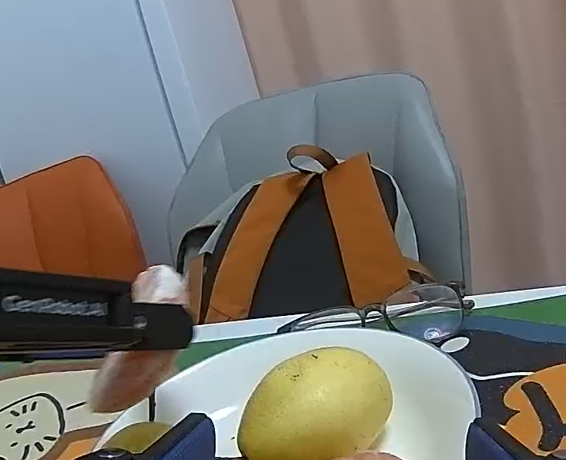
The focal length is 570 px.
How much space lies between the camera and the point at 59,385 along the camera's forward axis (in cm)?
47.9

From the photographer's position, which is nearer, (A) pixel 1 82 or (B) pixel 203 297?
(B) pixel 203 297

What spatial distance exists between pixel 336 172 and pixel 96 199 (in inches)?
21.84

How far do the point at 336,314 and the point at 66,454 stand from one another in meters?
0.224

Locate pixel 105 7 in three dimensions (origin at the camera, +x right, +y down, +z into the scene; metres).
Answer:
(-0.362, -0.453, 1.065)

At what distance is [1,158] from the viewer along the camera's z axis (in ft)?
4.048

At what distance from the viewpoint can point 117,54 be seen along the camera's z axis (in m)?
1.093

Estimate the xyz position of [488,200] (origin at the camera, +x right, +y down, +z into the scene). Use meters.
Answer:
(0.530, -0.083, 1.426)

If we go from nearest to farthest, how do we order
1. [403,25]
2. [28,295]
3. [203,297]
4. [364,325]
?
[28,295]
[364,325]
[203,297]
[403,25]

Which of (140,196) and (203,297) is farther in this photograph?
(140,196)

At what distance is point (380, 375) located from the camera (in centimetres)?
26.8

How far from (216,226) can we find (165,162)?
0.348 m

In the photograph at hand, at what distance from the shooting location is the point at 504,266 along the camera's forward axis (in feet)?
4.792

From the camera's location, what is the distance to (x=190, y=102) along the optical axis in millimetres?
1095

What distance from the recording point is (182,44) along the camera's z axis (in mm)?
1089

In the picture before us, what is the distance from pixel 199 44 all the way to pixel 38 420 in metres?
0.925

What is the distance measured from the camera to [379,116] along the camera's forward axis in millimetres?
788

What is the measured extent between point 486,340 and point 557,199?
1161 millimetres

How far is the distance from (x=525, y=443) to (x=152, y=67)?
3.311 feet

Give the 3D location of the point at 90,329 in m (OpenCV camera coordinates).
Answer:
(-0.054, 0.026, 0.151)

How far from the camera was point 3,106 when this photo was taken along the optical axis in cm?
119.1

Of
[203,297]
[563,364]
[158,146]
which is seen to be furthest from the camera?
[158,146]
